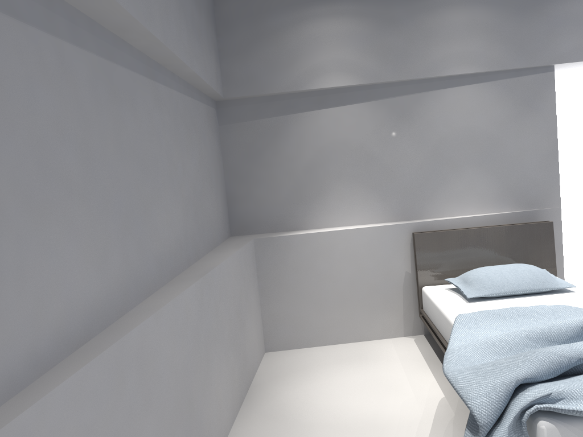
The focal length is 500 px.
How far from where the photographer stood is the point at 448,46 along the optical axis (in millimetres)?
3855

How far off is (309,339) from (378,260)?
0.82 meters

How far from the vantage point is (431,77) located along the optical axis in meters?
3.91

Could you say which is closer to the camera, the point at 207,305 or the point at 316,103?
the point at 207,305

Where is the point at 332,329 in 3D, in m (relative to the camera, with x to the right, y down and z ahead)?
(0.32, 0.87, 3.95)

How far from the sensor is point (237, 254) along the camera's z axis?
3.28m

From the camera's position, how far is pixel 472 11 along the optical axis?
3.83 meters

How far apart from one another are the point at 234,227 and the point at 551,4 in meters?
2.98

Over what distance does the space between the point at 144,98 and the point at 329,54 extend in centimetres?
196

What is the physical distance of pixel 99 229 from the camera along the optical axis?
1.76 meters

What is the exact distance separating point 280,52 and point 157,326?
8.68ft

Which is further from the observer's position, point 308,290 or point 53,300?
point 308,290

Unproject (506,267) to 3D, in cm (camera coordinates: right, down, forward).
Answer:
(149, 34, 348)

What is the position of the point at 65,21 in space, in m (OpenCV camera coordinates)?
(-0.74, -0.64, 1.65)

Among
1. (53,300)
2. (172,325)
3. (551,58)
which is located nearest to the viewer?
(53,300)

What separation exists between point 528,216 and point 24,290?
3.69 meters

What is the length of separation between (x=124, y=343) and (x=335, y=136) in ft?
9.08

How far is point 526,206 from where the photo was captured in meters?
3.99

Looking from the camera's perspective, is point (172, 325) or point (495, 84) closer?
point (172, 325)

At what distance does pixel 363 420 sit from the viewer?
9.00 feet

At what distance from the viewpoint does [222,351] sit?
2752 millimetres

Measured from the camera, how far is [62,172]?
5.05 feet

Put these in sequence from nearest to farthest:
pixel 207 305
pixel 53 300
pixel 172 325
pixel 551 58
1. pixel 53 300
2. pixel 172 325
3. pixel 207 305
4. pixel 551 58
